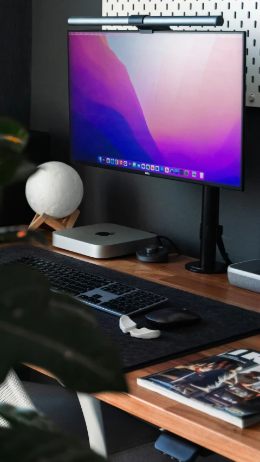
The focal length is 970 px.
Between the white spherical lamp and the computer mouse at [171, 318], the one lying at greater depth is the white spherical lamp.
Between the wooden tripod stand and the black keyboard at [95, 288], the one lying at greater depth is the wooden tripod stand.
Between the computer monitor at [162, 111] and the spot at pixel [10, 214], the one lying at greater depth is the spot at pixel [10, 214].
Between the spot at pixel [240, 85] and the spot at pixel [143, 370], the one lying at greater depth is the spot at pixel [240, 85].
